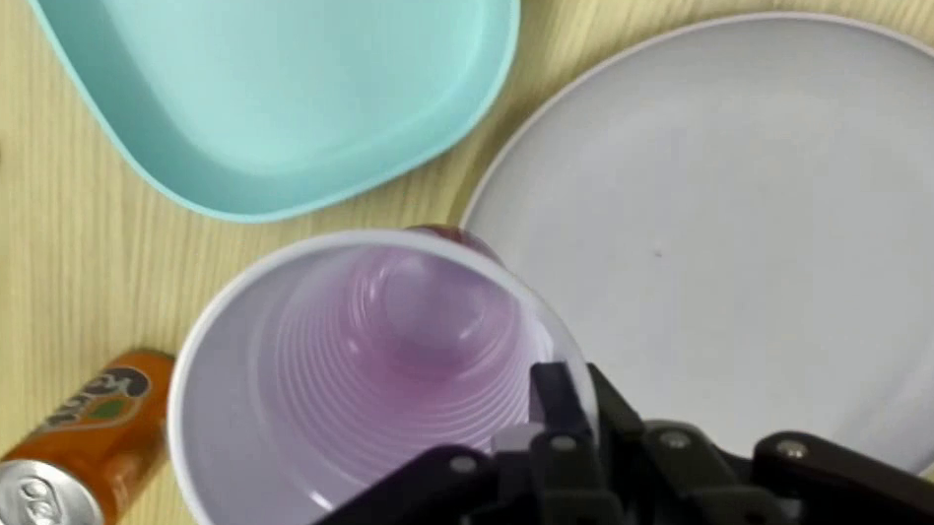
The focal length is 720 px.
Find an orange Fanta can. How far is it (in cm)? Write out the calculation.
Pixel: (89, 451)
Endpoints: (56, 411), (134, 500)
Size in the image = √((134 − 56)² + (500 − 411)²) = 118 px
True size ≈ 5.4 cm
Distance = focal length × true size / size in the image = 720 × 5.4 / 118 = 32.9 cm
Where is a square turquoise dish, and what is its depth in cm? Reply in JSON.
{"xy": [278, 96], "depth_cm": 33.1}
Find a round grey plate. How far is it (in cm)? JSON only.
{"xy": [761, 234], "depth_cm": 32.9}
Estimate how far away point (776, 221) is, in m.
0.326
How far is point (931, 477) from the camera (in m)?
0.371
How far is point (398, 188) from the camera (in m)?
0.340
